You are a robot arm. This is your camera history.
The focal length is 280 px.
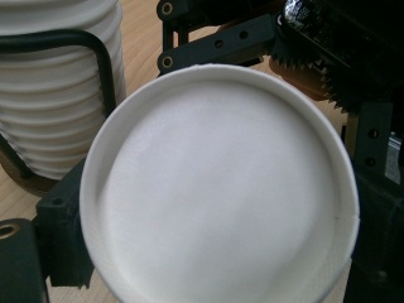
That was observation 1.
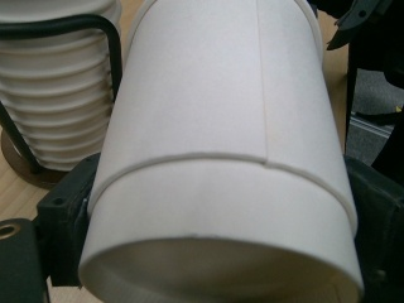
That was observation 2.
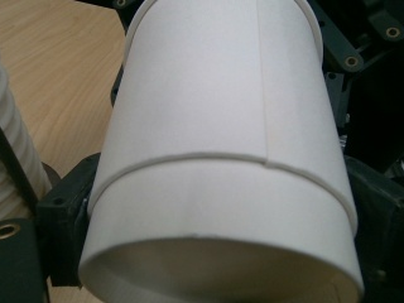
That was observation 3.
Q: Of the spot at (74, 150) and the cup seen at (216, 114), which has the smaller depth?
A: the cup seen at (216, 114)
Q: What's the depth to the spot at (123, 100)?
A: approximately 7.5cm
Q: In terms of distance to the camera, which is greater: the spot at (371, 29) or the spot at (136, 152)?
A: the spot at (371, 29)
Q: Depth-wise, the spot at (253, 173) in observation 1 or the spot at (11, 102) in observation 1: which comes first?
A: the spot at (253, 173) in observation 1
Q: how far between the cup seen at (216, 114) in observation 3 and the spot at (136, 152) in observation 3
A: approximately 1.9cm
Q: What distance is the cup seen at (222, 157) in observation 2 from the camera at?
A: approximately 5.6cm
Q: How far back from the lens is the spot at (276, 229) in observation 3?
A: approximately 5.0cm
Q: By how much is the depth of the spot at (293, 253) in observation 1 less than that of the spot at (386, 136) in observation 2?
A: 111.8cm
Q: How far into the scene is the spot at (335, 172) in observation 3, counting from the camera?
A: approximately 6.5cm
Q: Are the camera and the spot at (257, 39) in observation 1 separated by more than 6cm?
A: yes
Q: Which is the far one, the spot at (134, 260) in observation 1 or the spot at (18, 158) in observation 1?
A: the spot at (18, 158) in observation 1
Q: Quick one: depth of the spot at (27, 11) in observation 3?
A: approximately 42.3cm
